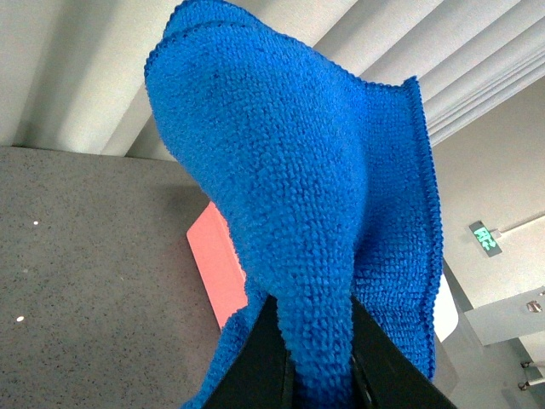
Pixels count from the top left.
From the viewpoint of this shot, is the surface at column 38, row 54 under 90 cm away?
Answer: Yes
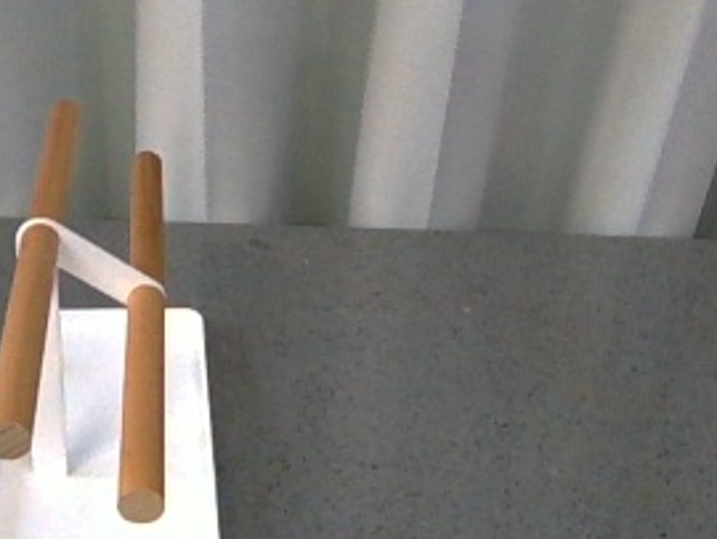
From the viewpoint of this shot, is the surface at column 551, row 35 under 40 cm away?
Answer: No
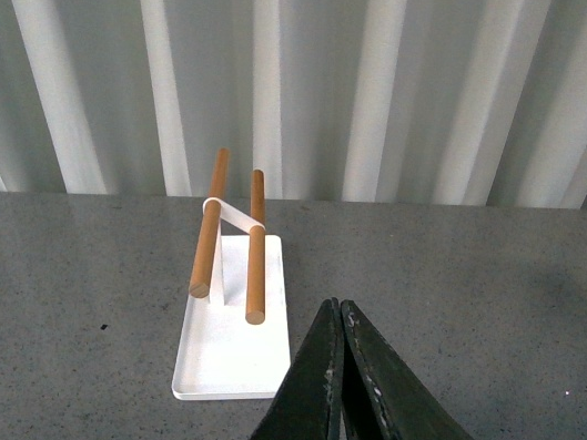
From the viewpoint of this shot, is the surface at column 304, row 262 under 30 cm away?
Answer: No
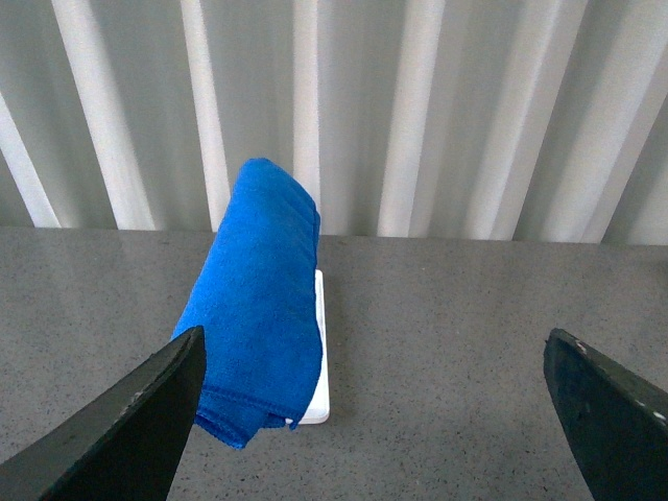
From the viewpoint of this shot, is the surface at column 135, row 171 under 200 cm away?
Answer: Yes
